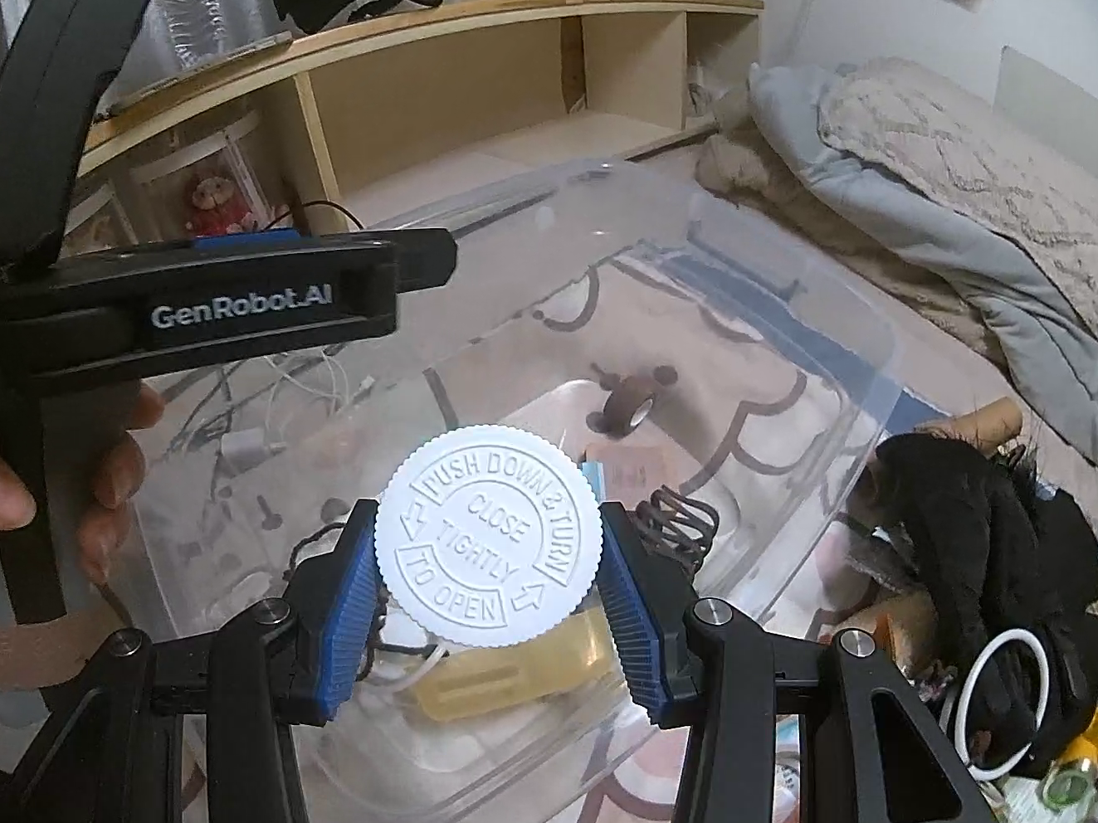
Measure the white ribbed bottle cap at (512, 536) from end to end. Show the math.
Real size ≈ 4.6 cm
Edges: (375, 536), (601, 536)
Size in the image = 601 - 375 = 226 px
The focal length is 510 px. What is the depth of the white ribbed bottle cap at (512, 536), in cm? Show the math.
Distance from the camera = focal length × real size / size in the image = 510 × 4.6 / 226 = 10.4 cm
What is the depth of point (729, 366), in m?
0.458
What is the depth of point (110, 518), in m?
0.107
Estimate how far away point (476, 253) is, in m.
0.345
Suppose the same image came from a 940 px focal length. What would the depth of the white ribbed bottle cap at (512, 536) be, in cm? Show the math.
Distance from the camera = focal length × real size / size in the image = 940 × 4.6 / 226 = 19.1 cm
